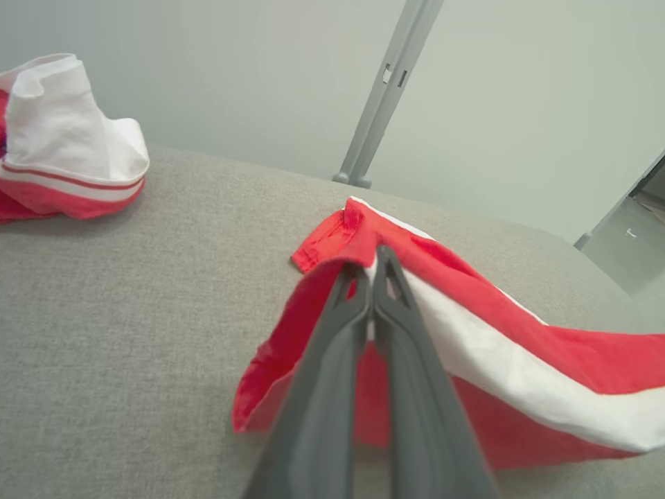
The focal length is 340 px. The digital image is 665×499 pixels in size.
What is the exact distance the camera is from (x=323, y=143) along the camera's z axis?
2.486 feet

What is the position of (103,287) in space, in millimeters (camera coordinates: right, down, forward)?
(-150, 25, 233)

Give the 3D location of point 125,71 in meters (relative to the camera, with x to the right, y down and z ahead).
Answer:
(-0.356, -0.308, 0.593)

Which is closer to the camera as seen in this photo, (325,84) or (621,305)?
(621,305)

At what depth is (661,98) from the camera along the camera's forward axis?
2.842 feet

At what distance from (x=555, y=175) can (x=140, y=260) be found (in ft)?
3.66

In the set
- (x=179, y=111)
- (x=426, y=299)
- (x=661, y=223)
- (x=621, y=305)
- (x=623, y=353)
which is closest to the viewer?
(x=426, y=299)

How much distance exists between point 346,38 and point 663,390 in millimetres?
682

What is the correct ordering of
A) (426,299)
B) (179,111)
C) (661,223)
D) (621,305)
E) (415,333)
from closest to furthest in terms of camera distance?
(415,333) < (426,299) < (621,305) < (179,111) < (661,223)

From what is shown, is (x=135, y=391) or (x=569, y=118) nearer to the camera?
(x=135, y=391)

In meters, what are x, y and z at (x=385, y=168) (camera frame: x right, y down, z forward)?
(0.133, -0.203, 0.841)

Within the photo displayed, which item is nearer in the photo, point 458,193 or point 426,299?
point 426,299

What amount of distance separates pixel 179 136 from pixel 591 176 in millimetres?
1179

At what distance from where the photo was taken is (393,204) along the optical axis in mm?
484

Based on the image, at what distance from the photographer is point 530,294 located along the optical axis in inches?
16.07

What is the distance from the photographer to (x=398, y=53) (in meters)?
0.66

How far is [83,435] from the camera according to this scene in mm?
173

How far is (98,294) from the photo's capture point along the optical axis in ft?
0.75

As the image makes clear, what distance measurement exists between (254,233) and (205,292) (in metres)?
0.08

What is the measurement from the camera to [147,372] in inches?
7.99

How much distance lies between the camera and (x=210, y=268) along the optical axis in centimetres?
27.2

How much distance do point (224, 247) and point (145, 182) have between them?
0.365ft

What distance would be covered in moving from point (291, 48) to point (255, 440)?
641mm
